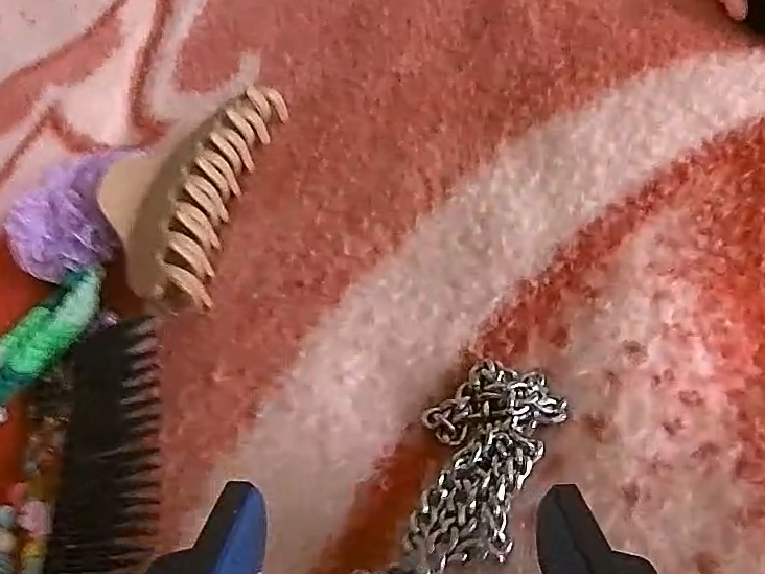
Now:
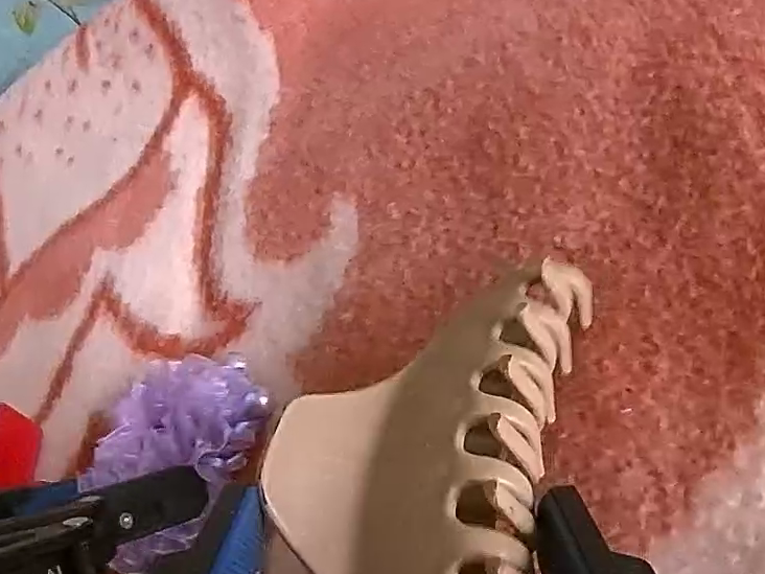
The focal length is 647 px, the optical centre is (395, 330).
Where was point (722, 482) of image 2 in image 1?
[468, 181]
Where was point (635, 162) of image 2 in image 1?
[455, 29]
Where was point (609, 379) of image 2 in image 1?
[408, 135]
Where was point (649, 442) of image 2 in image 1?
[425, 164]
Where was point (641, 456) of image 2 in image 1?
[419, 170]
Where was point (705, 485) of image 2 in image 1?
[458, 183]
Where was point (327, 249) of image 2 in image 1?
[234, 84]
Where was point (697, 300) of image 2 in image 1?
[473, 97]
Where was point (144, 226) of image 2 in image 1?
[93, 69]
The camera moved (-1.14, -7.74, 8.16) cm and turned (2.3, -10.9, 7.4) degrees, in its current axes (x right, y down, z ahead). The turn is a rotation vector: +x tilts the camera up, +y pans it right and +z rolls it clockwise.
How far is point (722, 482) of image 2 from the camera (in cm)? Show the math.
Match in image 1: (468, 181)
Lens distortion: too large to triangulate
Estimated depth ≈ 12.0 cm
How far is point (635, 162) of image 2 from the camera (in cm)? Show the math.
Match in image 1: (455, 29)
Lens distortion: too large to triangulate
Estimated depth ≈ 17.5 cm
